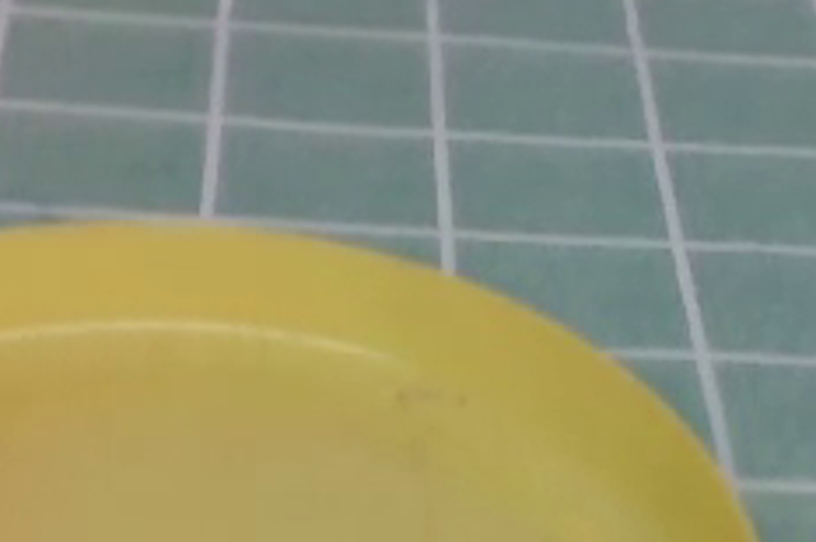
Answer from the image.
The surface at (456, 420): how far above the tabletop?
0.0 centimeters
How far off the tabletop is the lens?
23.5 centimeters
